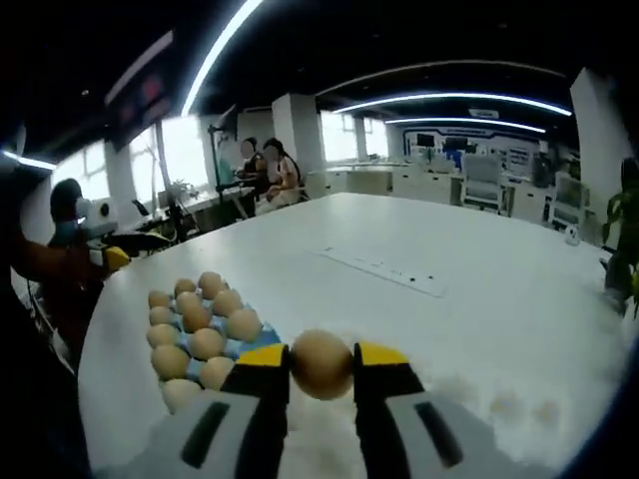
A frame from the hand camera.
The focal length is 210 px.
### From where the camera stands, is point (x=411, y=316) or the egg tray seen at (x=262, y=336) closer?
the egg tray seen at (x=262, y=336)

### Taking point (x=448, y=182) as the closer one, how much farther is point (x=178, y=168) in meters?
~1.23 metres

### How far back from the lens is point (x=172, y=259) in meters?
~0.49 metres

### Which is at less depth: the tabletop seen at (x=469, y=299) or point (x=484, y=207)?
the tabletop seen at (x=469, y=299)

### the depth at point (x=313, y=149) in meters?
~4.12 metres

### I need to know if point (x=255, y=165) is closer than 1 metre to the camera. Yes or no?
no

